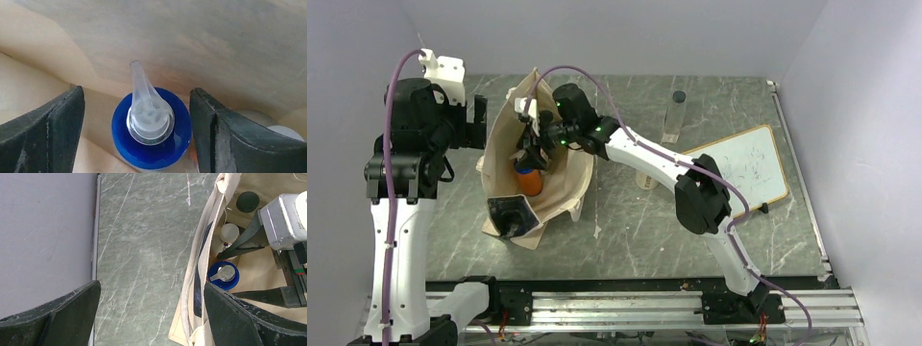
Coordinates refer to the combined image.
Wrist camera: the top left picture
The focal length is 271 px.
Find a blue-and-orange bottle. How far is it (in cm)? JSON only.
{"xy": [151, 127], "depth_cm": 14.1}
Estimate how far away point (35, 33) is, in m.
0.185
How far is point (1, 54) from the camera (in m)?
0.220
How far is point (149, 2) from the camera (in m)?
0.130
